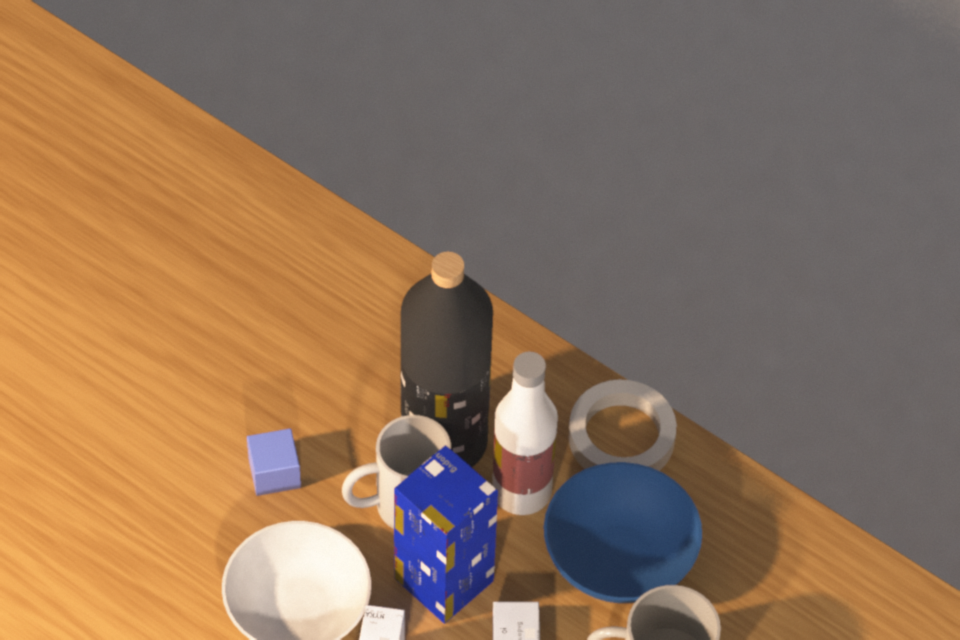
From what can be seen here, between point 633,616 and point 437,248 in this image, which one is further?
point 437,248

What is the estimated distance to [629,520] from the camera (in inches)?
124.18

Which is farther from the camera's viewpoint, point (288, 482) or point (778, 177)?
point (778, 177)

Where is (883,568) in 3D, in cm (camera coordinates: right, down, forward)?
(39.8, 24.5, 313.6)

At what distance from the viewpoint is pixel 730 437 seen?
14.013ft

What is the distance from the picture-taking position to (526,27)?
464.8 cm

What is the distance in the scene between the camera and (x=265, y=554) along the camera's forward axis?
3.108 m

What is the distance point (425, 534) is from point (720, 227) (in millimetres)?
1563

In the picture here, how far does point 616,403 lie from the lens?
10.596 ft

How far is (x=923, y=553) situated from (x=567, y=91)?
2.896ft

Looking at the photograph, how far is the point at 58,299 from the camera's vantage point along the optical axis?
3.290 metres

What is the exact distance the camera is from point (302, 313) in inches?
129.41

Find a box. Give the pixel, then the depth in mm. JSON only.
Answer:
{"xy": [444, 533], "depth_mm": 2945}

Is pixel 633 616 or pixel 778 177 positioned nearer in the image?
pixel 633 616

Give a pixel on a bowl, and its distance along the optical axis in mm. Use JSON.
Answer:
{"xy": [622, 531], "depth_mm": 3148}

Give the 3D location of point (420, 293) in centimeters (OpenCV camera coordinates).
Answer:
(-5.6, -2.5, 298.2)

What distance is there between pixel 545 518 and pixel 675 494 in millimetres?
134

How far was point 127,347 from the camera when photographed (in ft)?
10.695

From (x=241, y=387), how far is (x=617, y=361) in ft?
3.869
